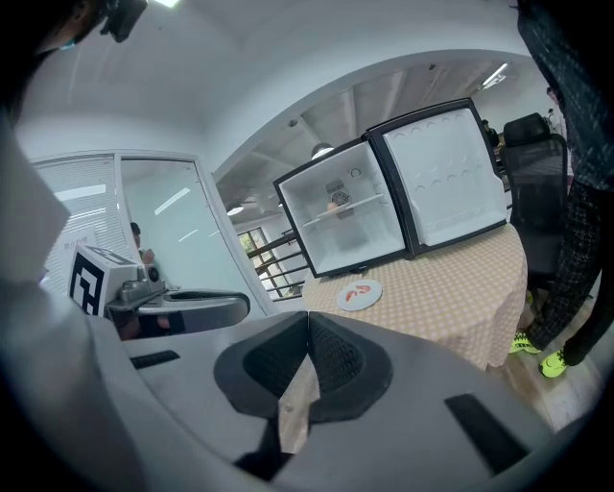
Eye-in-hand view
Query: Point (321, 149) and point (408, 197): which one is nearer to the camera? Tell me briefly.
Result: Should be point (408, 197).
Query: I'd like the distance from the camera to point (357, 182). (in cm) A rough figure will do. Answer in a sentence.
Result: Its depth is about 67 cm.
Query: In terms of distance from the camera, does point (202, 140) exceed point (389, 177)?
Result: yes
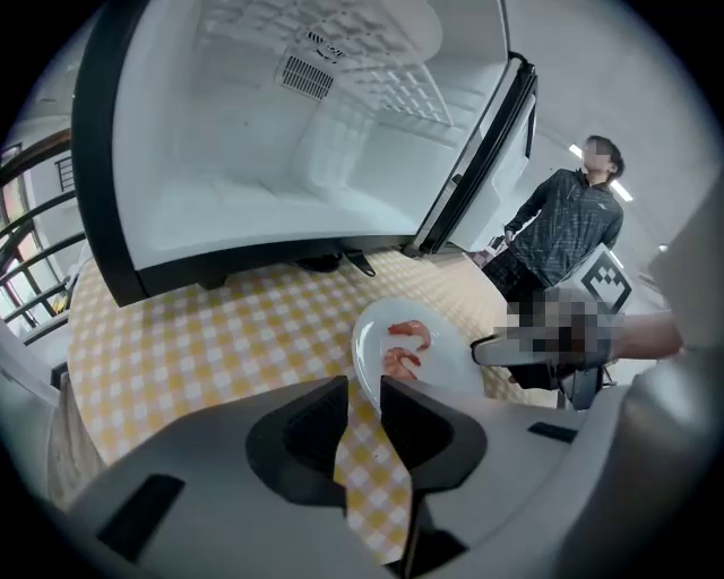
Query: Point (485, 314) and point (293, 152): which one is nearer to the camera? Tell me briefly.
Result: Should be point (293, 152).
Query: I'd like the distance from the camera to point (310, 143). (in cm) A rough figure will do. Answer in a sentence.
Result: Its depth is about 25 cm.
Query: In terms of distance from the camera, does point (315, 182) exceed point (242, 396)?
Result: yes
